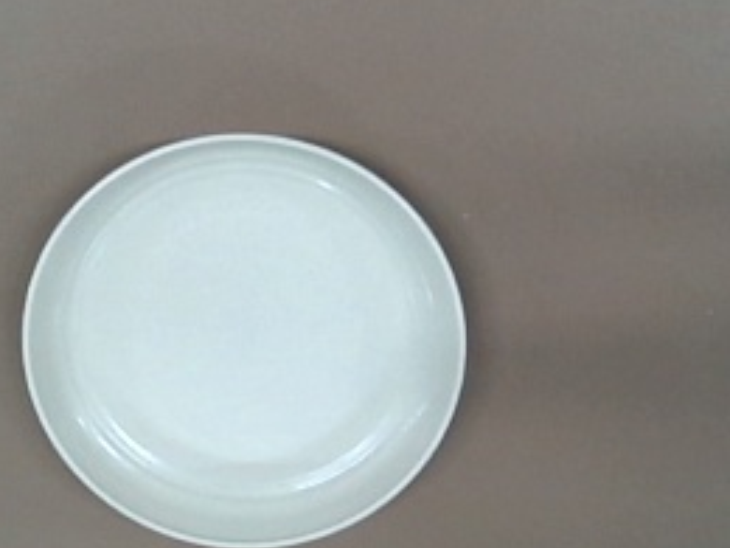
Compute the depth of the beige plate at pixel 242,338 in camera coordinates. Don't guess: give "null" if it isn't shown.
approximately 50.8 centimeters

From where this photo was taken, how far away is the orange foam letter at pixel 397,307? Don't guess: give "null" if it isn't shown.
null

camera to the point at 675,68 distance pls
approximately 48.2 centimeters

